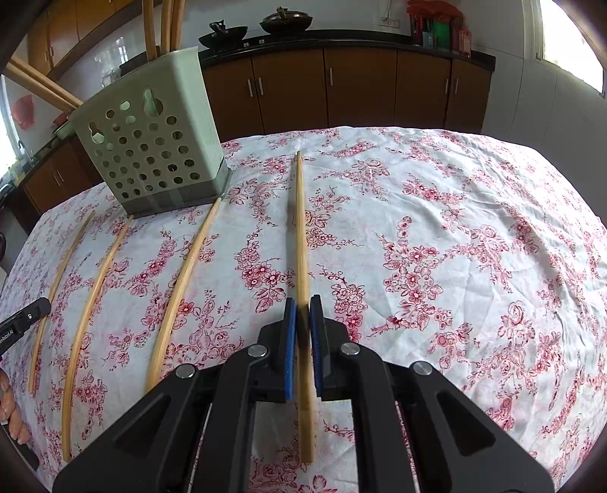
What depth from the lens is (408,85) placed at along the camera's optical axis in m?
1.000

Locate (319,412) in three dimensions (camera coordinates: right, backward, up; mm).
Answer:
(8, -91, -79)

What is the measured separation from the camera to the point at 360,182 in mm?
204

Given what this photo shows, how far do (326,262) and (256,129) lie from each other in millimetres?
1291

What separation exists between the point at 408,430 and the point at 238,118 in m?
1.395

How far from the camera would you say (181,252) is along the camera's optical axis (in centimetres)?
16.6

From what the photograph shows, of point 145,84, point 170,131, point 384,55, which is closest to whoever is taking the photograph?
point 145,84

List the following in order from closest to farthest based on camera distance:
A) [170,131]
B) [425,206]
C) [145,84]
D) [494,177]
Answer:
[145,84] → [170,131] → [425,206] → [494,177]

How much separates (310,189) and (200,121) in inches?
4.41

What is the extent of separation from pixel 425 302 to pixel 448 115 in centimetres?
157.7

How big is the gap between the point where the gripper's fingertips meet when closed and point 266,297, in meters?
0.025

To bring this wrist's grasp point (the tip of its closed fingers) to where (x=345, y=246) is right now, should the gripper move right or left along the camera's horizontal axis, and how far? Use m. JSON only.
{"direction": "right", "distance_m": 0.027}

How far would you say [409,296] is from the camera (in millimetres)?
126

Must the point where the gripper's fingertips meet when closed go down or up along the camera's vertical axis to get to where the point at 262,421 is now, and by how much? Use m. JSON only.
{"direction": "down", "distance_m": 0.048}

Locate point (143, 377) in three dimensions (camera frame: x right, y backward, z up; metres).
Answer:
(-0.097, -0.102, -0.080)

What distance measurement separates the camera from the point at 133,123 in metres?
0.130

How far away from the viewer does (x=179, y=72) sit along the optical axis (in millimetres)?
111

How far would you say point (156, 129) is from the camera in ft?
0.463

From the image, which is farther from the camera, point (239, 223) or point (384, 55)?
point (384, 55)

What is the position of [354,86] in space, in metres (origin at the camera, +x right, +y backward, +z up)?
(0.279, -1.032, 0.868)

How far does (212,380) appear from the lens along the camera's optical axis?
66 mm

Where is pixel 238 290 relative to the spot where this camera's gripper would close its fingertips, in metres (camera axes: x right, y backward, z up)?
(-0.041, -0.011, 0.009)

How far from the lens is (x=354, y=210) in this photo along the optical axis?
0.180m

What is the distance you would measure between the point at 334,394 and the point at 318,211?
0.458 feet

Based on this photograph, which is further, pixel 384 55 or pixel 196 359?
pixel 384 55

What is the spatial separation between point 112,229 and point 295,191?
0.211 metres
